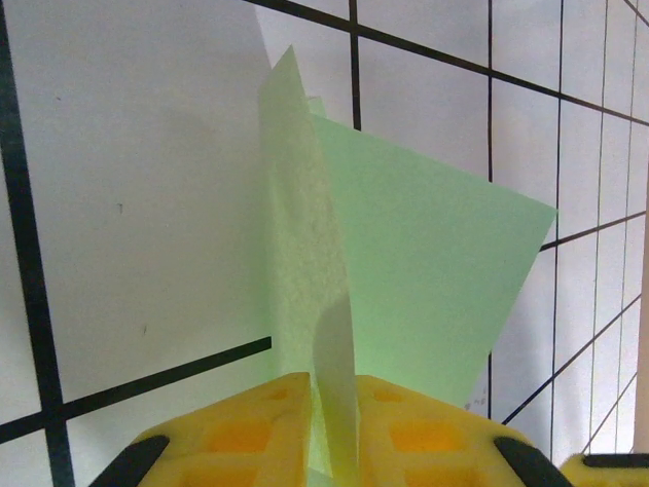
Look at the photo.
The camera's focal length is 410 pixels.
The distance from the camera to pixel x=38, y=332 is 3.3 in.
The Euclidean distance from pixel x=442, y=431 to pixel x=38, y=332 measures 3.3 in.
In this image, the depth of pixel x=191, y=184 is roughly 4.1 in.
